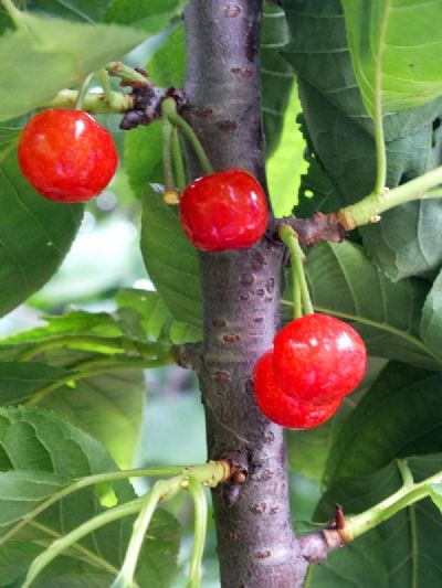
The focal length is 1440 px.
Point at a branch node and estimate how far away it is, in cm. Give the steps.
Pixel: (235, 476)
Edge pixels: (230, 505), (239, 451)
Size in pixels = sqrt((239 - 230)^2 + (505 - 451)^2) = 55 px
Real size: about 1.3 cm
Depth = focal length * real size / size in pixels = 1440 * 1.3 / 55 = 34.0 cm
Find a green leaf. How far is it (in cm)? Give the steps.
Pixel: (367, 302)
Edge pixels: (308, 256), (440, 367)
Size in pixels = sqrt((440 - 308)^2 + (367 - 256)^2) = 172 px
Real size: about 4.8 cm
Depth = focal length * real size / size in pixels = 1440 * 4.8 / 172 = 40.2 cm
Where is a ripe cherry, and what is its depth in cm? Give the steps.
Pixel: (66, 154)
Edge pixels: (23, 129), (109, 181)
Size in pixels = sqrt((109 - 23)^2 + (181 - 129)^2) = 100 px
Real size: about 2.1 cm
Depth = focal length * real size / size in pixels = 1440 * 2.1 / 100 = 30.2 cm
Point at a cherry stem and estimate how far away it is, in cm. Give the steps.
Pixel: (297, 273)
Edge pixels: (287, 225), (305, 313)
Size in pixels = sqrt((305 - 287)^2 + (313 - 225)^2) = 90 px
Real size: about 2.0 cm
Depth = focal length * real size / size in pixels = 1440 * 2.0 / 90 = 32.0 cm
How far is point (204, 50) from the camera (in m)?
0.334
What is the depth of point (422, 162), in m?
0.367
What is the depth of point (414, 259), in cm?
38.1
